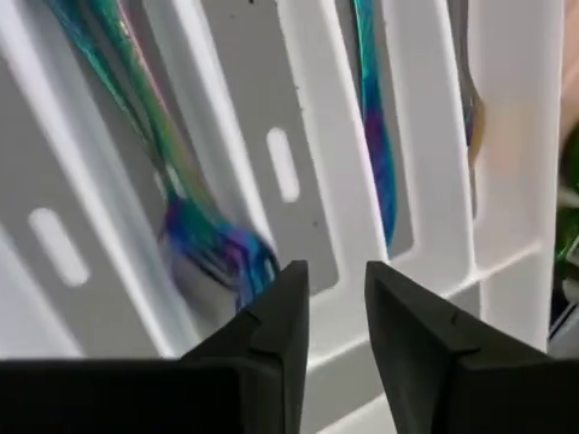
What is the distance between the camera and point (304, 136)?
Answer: 22.5 centimetres
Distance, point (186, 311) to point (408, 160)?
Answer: 17.0 centimetres
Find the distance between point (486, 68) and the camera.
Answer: 24.7 centimetres
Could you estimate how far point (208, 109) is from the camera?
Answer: 19.7 centimetres
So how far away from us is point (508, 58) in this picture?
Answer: 23.5 centimetres
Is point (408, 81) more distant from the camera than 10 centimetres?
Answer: yes
